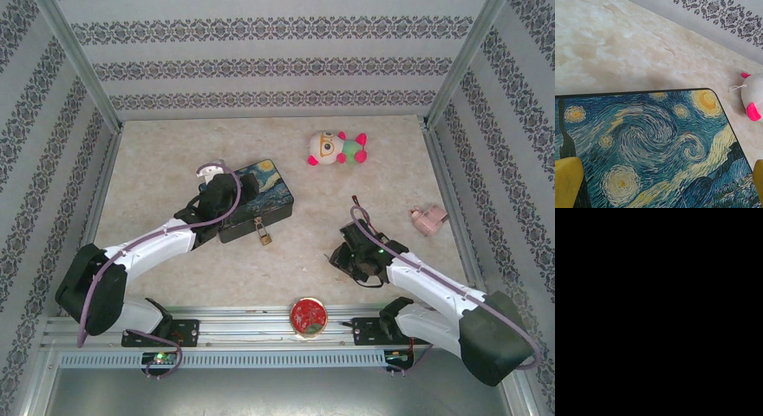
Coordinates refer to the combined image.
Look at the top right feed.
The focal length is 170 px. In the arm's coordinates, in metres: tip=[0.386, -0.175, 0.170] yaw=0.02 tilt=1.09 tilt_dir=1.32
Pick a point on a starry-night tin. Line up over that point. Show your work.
Starry-night tin: pixel (652, 130)
Spot straight below the gripper: (630, 183)
Error right in the image: about 0.016 m
Error up in the image: about 0.053 m
Image right, in the arm's axes = (cos(yaw), sin(yaw)) = (cos(0.02), sin(0.02)) = (1.000, 0.020)
Image up, in the arm's axes = (-sin(yaw), cos(yaw)) = (-0.020, 1.000)
Move = error right * image right + error up * image up = 0.016 * (1.000, 0.020) + 0.053 * (-0.020, 1.000) = (0.015, 0.053) m
Goal = tip + move = (0.386, -0.175) + (0.015, 0.053) = (0.401, -0.122) m
Distance to move = sqrt(0.015^2 + 0.053^2) = 0.055 m
Lined up already (within 0.02 m)? 0.055 >= 0.02, so no
